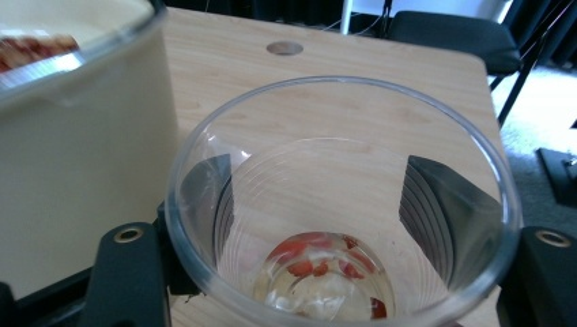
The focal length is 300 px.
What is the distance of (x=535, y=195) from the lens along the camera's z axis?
101.9 centimetres

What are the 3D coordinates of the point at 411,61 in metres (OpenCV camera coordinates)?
(0.157, -0.128, 0.373)

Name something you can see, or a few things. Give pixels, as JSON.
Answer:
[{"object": "clear plastic cup", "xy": [340, 205]}]

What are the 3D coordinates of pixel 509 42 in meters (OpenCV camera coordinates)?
(0.653, -0.354, 0.864)

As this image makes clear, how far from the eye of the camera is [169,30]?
1.419 feet

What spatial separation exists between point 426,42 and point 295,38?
1.982 feet

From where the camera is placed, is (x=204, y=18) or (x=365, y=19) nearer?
(x=204, y=18)

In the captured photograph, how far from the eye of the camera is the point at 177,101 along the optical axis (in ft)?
0.963

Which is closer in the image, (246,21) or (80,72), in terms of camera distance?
(80,72)

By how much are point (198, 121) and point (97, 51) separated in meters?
0.199

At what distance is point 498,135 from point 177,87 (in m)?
0.316

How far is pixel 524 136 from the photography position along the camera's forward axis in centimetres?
125.7

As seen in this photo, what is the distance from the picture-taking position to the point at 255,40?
1.351ft

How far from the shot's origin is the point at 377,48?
1.317 ft

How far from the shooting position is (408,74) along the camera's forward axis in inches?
13.70

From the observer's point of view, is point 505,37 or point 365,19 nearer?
point 505,37

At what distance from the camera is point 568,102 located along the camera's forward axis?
4.793 ft

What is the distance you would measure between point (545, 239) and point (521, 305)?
1.5 cm
